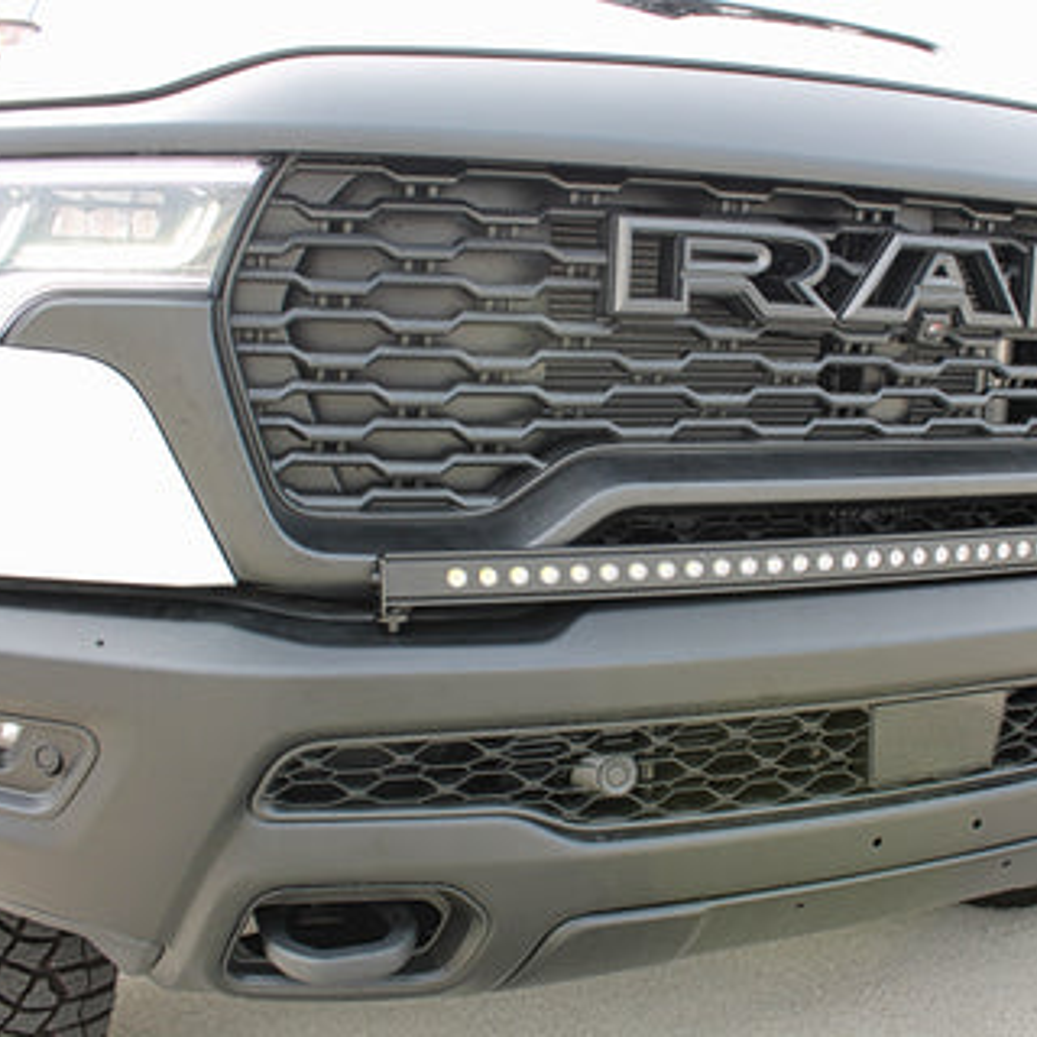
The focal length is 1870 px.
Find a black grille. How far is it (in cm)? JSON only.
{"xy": [549, 374], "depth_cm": 184.9}
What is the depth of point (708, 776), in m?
1.92
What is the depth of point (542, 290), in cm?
179.8
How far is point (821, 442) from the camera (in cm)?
196.2
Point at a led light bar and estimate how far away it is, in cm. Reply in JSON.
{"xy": [795, 562], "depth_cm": 187.4}
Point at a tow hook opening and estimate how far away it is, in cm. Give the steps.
Location: (354, 941)
Opposite edges: (231, 951), (481, 931)
Size in pixels = sqrt((481 - 231)**2 + (951 - 931)**2) = 251 px
Actual size ~ 24.7 cm
Distance from the camera = focal length * actual size / size in pixels = 1870 * 24.7 / 251 = 184.0 cm
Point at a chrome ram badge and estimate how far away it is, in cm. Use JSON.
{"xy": [883, 283], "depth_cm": 192.0}
